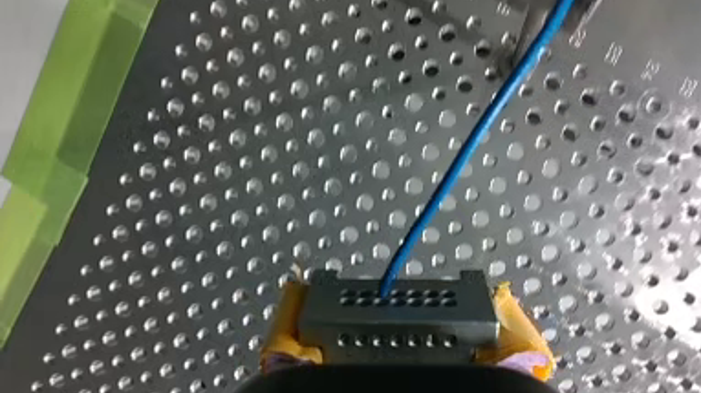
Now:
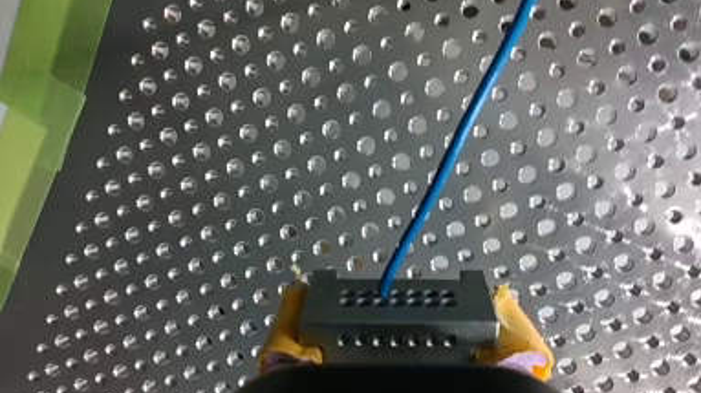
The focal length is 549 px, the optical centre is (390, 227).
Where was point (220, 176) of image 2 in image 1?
[227, 227]
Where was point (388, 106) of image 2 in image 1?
[387, 169]
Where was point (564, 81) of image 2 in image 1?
[549, 152]
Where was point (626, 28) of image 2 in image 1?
[607, 107]
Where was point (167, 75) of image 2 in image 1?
[182, 132]
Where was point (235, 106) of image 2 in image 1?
[244, 163]
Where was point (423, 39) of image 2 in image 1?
[421, 109]
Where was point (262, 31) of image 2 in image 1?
[273, 96]
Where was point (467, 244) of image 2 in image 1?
hidden
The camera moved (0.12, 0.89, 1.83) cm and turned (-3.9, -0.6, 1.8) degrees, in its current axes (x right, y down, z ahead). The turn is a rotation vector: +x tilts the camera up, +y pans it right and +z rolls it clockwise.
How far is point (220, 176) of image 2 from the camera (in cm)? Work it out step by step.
In image 1: (227, 227)
Lens distortion: small
Without the rotation = (227, 227) rotated by (3.9, 0.6, -1.8) degrees = (232, 195)
Disparity in y = 195 - 176 = 19 px
Pixels from centre = 195 - 227 = -32 px
Depth = (focal length * move down - pixels from centre * move ahead) / disparity = (549 * 0.89 - (-32) * 1.83) / 19 = (488.61 - (-58.56)) / 19 = 547.17 / 19 = 28.8 cm
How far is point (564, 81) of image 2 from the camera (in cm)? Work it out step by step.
In image 1: (549, 152)
Lens distortion: small
Without the rotation = (549, 152) rotated by (3.9, 0.6, -1.8) degrees = (554, 108)
Disparity in y = 108 - 81 = 27 px
Pixels from centre = 108 - 227 = -119 px
Depth = (focal length * move down - pixels from centre * move ahead) / disparity = (549 * 0.89 - (-119) * 1.83) / 27 = (488.61 - (-217.77)) / 27 = 706.38 / 27 = 26.2 cm
